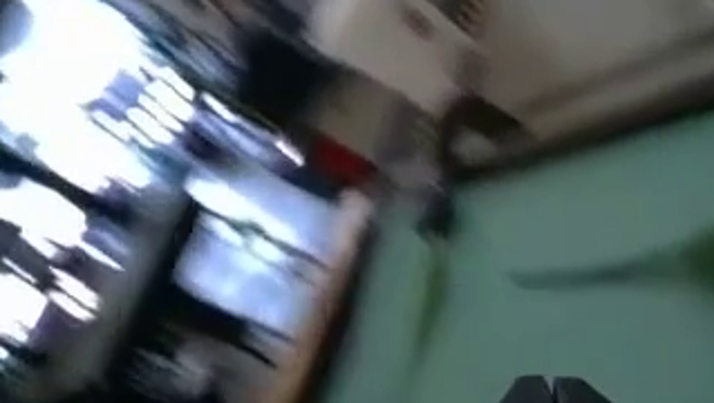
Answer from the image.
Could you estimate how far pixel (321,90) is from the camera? Close to 452.2 centimetres.
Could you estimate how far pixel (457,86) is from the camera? Close to 331.4 centimetres.
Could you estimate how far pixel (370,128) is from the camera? Close to 390.2 centimetres.
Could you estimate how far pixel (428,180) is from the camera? Close to 70.6 centimetres.
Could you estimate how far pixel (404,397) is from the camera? Close to 56.9 centimetres.
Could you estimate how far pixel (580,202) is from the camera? Close to 49.6 centimetres.
